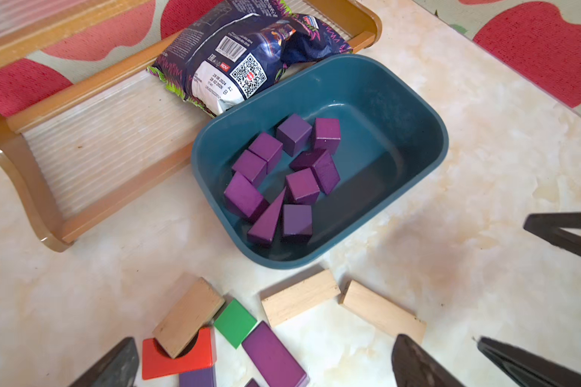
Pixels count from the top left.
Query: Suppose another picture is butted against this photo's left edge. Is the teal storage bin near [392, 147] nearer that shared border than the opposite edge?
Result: No
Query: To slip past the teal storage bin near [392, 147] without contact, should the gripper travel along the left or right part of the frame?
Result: Left
